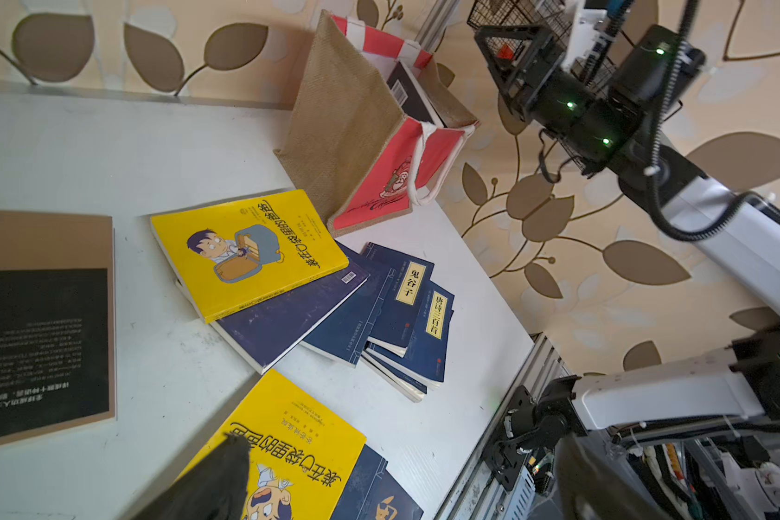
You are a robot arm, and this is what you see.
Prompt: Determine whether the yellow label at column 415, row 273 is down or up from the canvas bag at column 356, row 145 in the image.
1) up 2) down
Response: 2

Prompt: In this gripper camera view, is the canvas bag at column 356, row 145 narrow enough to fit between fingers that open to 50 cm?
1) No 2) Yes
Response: 2

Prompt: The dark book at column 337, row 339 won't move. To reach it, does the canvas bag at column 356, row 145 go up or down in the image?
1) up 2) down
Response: 2

